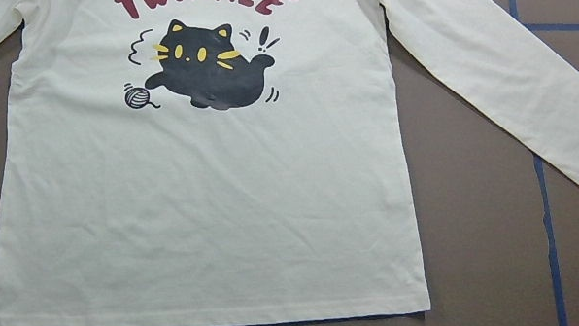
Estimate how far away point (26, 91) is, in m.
0.862
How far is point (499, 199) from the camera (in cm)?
82.3
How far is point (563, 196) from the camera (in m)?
0.823
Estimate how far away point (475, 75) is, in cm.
87.7
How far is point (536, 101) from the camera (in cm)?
86.0
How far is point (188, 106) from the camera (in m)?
0.855
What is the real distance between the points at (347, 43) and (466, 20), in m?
0.165
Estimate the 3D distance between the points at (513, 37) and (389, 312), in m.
0.400
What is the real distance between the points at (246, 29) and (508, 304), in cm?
45.9
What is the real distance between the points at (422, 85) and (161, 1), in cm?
35.9
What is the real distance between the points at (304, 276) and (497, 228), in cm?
24.1
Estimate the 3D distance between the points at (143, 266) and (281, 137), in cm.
22.8
